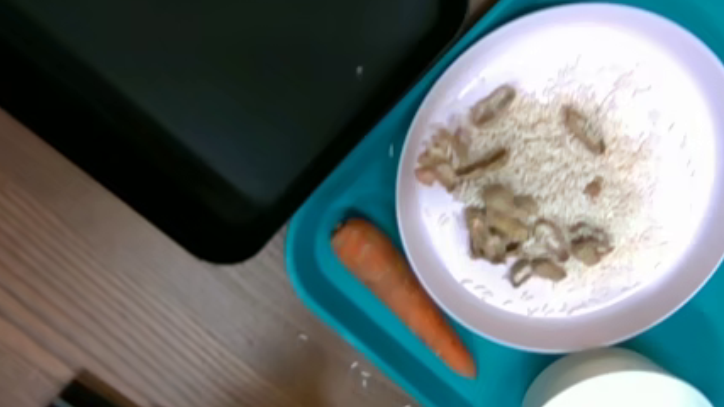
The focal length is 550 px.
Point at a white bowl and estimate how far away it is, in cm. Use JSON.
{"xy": [541, 321], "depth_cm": 32.7}
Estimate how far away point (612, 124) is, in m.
0.288
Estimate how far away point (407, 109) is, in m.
0.283
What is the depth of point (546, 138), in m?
0.284
